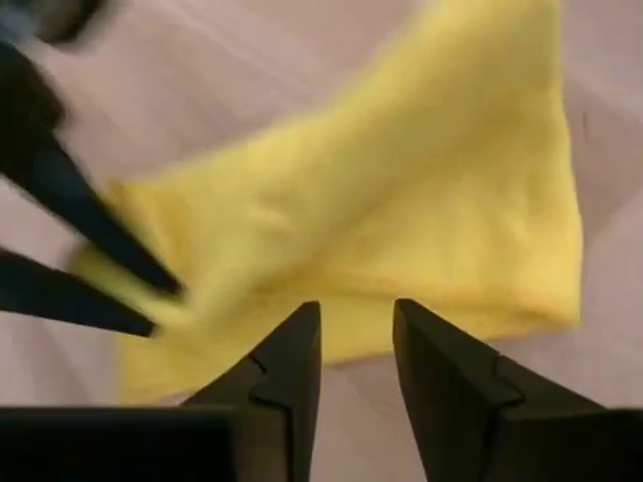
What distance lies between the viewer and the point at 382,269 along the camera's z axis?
0.547 ft

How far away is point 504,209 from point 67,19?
16.8 cm

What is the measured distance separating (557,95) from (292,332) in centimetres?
13.5

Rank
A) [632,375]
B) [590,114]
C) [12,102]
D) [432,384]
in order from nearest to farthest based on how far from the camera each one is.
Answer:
[432,384]
[12,102]
[632,375]
[590,114]

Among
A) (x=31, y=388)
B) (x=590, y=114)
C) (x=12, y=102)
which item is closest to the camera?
(x=12, y=102)

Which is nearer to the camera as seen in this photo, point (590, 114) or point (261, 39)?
point (590, 114)

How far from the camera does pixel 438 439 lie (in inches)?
3.11

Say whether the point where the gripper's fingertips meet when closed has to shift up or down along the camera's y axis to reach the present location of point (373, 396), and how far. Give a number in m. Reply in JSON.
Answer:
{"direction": "down", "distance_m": 0.039}

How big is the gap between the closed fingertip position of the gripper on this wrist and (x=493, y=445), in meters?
0.05

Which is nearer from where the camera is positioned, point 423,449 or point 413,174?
point 423,449

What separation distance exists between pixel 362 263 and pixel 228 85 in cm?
11.9

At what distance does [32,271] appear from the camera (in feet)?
0.42

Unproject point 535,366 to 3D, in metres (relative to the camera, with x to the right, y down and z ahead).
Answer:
(0.072, 0.043, 0.148)

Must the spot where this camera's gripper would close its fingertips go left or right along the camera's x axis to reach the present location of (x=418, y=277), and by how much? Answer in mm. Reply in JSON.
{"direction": "right", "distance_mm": 27}

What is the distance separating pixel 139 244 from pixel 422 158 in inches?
4.07

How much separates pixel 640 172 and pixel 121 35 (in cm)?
27.1

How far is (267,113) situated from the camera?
20.7 cm

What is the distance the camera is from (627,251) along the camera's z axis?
0.15m

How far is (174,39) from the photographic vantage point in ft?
0.79

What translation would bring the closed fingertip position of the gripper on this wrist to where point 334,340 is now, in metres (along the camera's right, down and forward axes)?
(-0.004, 0.019, 0.058)

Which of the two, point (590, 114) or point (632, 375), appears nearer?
point (632, 375)

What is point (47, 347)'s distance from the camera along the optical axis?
21.3 centimetres

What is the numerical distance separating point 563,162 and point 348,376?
0.11m

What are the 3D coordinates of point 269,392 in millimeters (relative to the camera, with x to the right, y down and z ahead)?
(-7, 22, 62)

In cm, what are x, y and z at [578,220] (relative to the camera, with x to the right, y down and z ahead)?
(8.8, -0.7, 15.0)

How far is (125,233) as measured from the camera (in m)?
0.14

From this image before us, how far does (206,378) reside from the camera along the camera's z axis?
0.591ft
